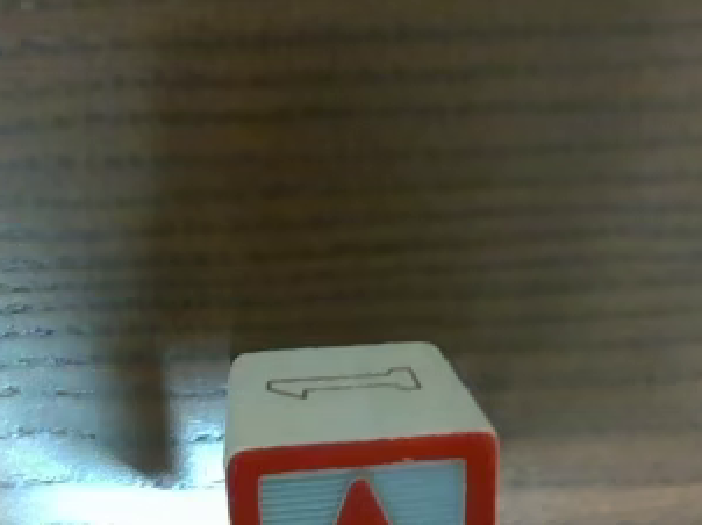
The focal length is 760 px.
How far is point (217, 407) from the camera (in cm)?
10.8
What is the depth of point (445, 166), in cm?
10.1
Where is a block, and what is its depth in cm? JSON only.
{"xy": [361, 444], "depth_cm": 8.0}
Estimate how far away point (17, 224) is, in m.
0.10
